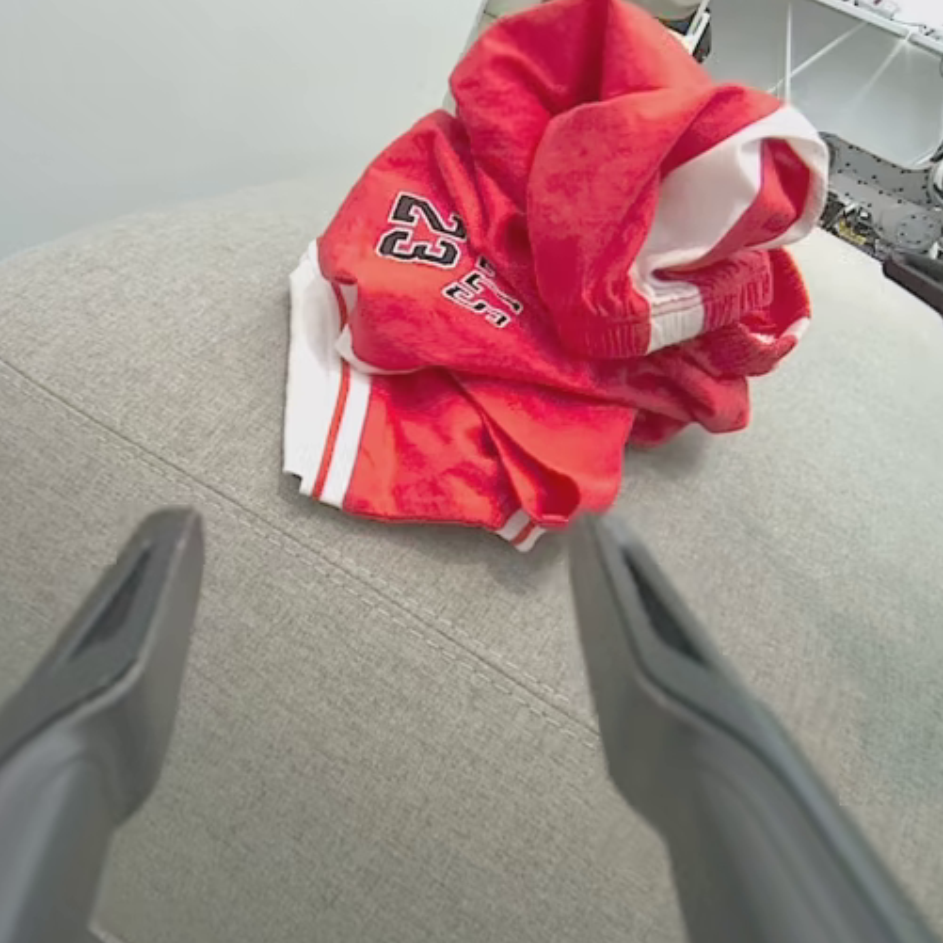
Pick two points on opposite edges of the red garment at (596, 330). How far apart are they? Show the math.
Physical size ≈ 18.1 cm
Edges: (362, 179), (743, 426)
Apparent size = sqrt((743 - 362)^2 + (426 - 179)^2) = 454 px
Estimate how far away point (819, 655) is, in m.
0.331
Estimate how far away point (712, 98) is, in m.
0.302
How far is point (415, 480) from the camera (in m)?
0.316
